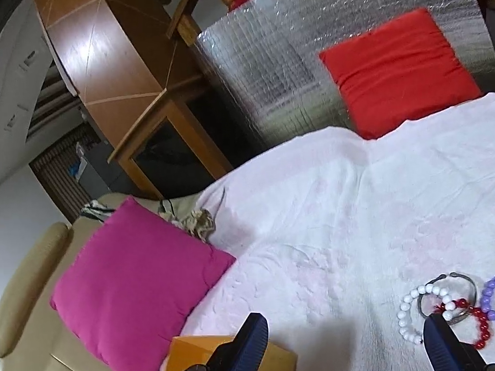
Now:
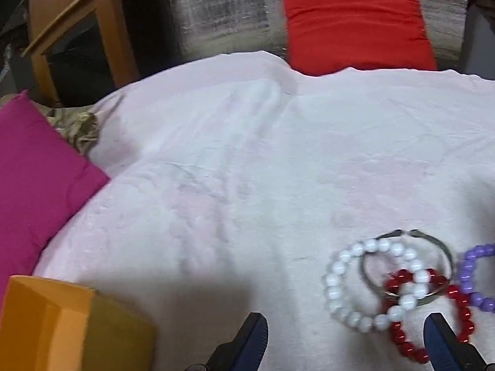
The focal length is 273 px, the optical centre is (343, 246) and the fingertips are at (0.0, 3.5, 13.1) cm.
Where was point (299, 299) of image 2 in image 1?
[383, 329]
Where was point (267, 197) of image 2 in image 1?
[358, 264]
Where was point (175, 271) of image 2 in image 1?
[304, 322]
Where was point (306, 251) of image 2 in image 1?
[386, 298]
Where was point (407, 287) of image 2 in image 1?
[442, 312]
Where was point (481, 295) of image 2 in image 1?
out of view
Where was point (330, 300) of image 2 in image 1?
[400, 327]
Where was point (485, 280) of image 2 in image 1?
out of view
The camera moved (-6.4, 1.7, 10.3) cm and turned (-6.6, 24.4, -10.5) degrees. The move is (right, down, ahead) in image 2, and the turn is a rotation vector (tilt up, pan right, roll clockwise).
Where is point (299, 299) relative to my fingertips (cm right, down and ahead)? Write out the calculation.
Match in image 1: (383, 329)
Lens distortion: small
Without the rotation = (383, 329) rotated by (6.6, -24.4, 10.5) degrees = (252, 293)
Parallax in x = 252 − 299 = -47 px
Pixels from centre = 252 − 343 = -91 px
Depth = (focal length × move right − pixels from centre × move ahead) ÷ parallax = (273 × (-6.4) − (-91) × 10.3) ÷ (-47) = (-1747.2 − (-937.3)) ÷ (-47) = -809.9 ÷ (-47) = 17.2 cm
Right of the camera = (x − centre x) × depth ÷ focal length = (299 − 343) × 17.2 ÷ 273 = -2.8 cm
Down from the camera = (y − centre y) × depth ÷ focal length = (299 − 246) × 17.2 ÷ 273 = 3.3 cm
From the fingertips = (right, down, depth) − fingertips = (-2.8, 3.3, 17.2) − (0.0, 3.5, 13.1) = (-2.8, -0.2, 4.1) cm
Between the fingers? no
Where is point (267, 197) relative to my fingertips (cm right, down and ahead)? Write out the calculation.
Match in image 1: (358, 264)
Lens distortion: small
Without the rotation = (358, 264) rotated by (6.6, -24.4, 10.5) degrees = (237, 224)
Parallax in x = 237 − 267 = -30 px
Pixels from centre = 237 − 343 = -106 px
Depth = (focal length × move right − pixels from centre × move ahead) ÷ parallax = (273 × (-6.4) − (-106) × 10.3) ÷ (-30) = (-1747.2 − (-1091.8)) ÷ (-30) = -655.4 ÷ (-30) = 21.8 cm
Right of the camera ≈ -6.3 cm
Down from the camera ≈ -4.2 cm
From the fingertips = (right, down, depth) − fingertips = (-6.3, -4.2, 21.8) − (0.0, 3.5, 13.1) = (-6.3, -7.7, 8.7) cm
Between the fingers? no
